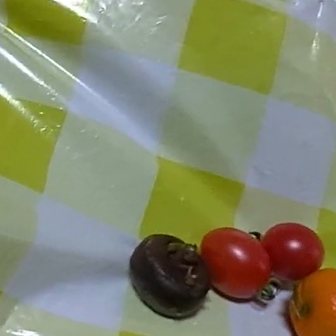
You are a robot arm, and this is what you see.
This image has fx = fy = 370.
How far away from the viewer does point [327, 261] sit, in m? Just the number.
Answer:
0.221
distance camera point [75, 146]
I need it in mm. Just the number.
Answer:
190
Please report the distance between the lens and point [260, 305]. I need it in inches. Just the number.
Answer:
7.5
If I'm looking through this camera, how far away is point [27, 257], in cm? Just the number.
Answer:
14.3
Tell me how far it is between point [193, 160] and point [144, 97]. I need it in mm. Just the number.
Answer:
46
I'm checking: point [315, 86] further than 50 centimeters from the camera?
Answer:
No
